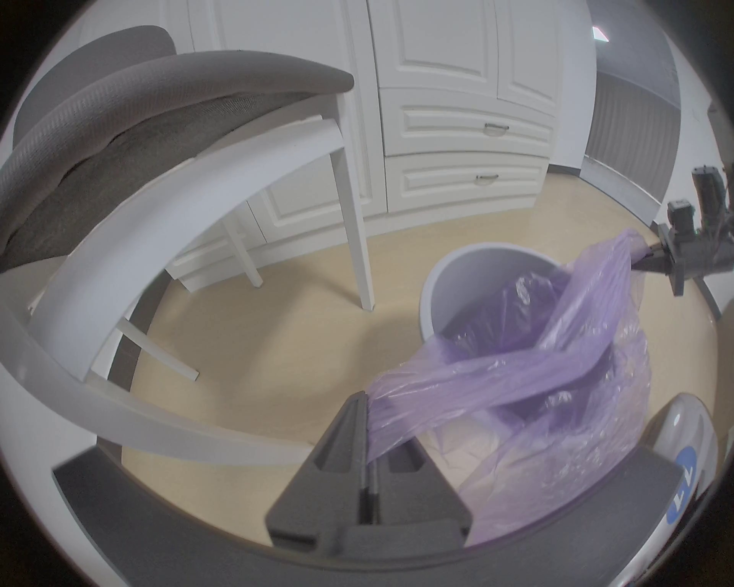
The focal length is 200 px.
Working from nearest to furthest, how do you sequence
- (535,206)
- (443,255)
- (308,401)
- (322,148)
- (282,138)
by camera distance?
(282,138) < (322,148) < (308,401) < (443,255) < (535,206)

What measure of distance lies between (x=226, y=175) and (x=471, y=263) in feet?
0.84

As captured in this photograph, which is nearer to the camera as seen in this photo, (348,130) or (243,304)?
(348,130)

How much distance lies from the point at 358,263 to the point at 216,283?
23.31 inches

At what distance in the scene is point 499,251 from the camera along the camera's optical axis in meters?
0.22

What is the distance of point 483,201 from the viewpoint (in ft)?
2.21

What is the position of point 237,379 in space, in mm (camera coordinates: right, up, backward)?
(-297, -195, -384)

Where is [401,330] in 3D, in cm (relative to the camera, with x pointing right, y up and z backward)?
(7.8, -8.0, -43.0)

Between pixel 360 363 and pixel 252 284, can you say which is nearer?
pixel 360 363

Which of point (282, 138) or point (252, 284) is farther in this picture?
point (252, 284)

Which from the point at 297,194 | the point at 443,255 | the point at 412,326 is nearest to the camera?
the point at 412,326

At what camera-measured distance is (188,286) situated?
59.2cm

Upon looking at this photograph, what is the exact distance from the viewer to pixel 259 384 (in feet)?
1.23

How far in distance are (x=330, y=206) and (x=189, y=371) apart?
59.1cm

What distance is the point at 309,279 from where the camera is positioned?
57.2cm

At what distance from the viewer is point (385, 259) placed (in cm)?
59.5

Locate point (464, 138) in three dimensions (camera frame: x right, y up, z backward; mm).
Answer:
(301, 481, -476)

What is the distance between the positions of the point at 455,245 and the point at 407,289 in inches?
10.15

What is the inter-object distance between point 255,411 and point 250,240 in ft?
1.58

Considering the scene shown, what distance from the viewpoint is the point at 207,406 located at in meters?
0.34

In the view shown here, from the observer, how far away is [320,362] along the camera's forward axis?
1.309ft

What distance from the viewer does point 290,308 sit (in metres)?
0.51

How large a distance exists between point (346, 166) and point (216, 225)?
0.48 metres
